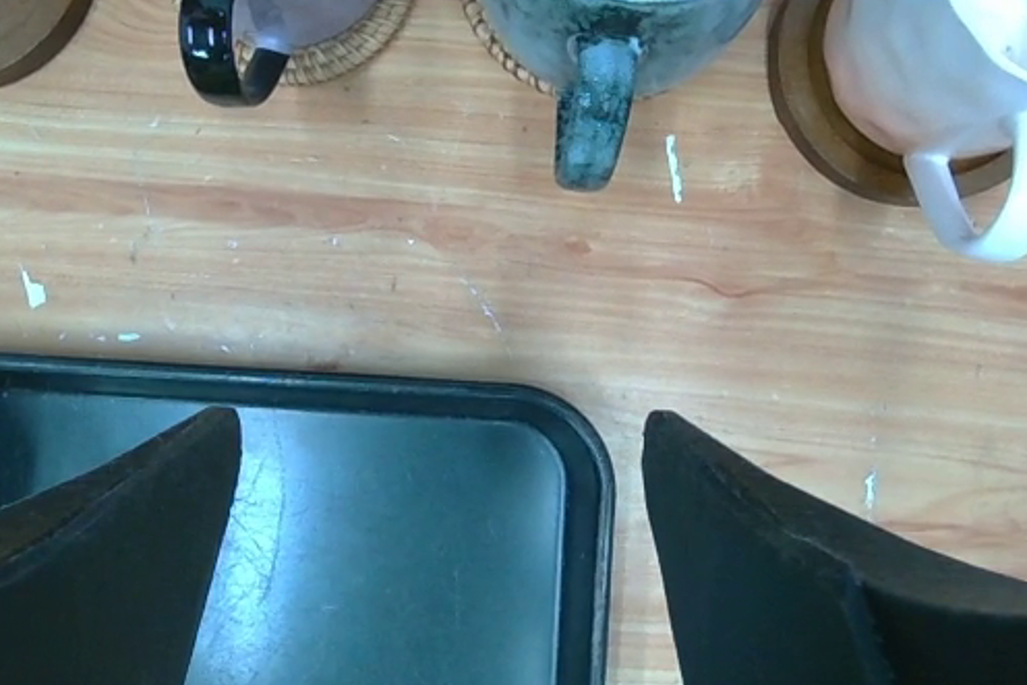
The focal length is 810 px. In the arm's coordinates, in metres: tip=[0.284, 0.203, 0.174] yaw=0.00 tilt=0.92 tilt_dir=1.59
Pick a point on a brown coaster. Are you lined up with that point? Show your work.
Brown coaster: pixel (843, 156)
Spot straight below the gripper: (464, 404)
Offset right in the picture ≈ 0.139 m
Offset up in the picture ≈ 0.091 m
Picture right, in the arm's axes = (cos(yaw), sin(yaw)) = (cos(0.00), sin(0.00)) = (1.000, 0.000)
Picture up, in the arm's axes = (-sin(yaw), cos(yaw)) = (0.000, 1.000)
Move = offset right * picture right + offset up * picture up = 0.139 * (1.000, 0.000) + 0.091 * (0.000, 1.000) = (0.139, 0.091) m
Goal = tip + move = (0.284, 0.203) + (0.139, 0.091) = (0.423, 0.294) m
Distance to move = sqrt(0.139^2 + 0.091^2) = 0.166 m
Lined up (within 0.02 m)? 0.166 >= 0.02, so no
